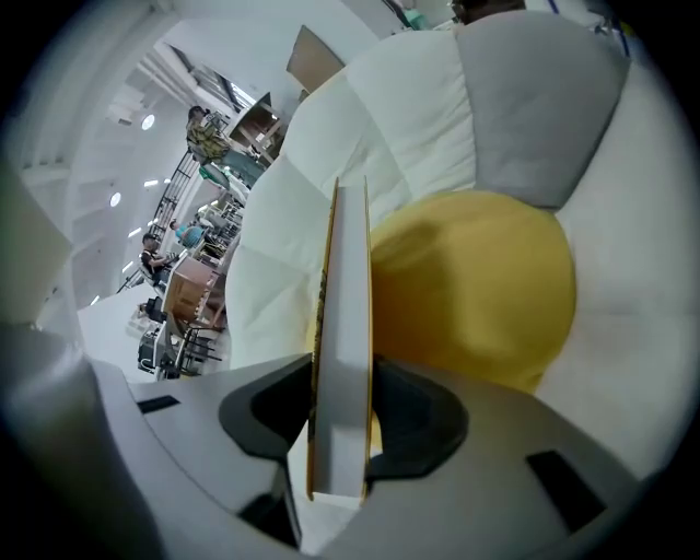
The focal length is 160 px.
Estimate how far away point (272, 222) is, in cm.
35.5
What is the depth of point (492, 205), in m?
0.167
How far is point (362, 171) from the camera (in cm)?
29.2
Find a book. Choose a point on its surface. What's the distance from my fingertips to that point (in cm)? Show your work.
Where the fingertips would meet: at (338, 354), depth: about 10.7 cm
Book: at (341, 350), depth: about 9.1 cm
Forward = object depth - fingertip depth = 9.1 - 10.7 = -1.6 cm
Right of the fingertips: about 0.3 cm
Down from the fingertips: about -1.1 cm
Total distance = sqrt(forward^2 + right^2 + down^2) = sqrt((-1.6)^2 + 0.3^2 + (-1.1)^2) = 2.0 cm
